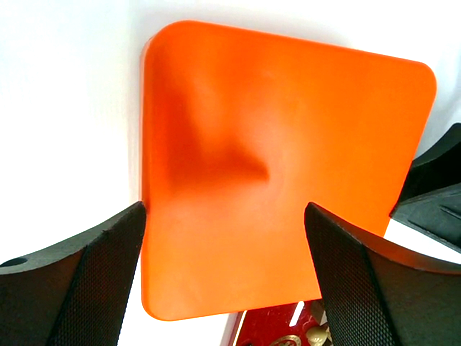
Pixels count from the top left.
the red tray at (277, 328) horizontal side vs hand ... Right
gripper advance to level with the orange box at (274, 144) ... 3.3 centimeters
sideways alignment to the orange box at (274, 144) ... 2.8 centimeters to the right
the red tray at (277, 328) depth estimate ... 33.0 centimeters
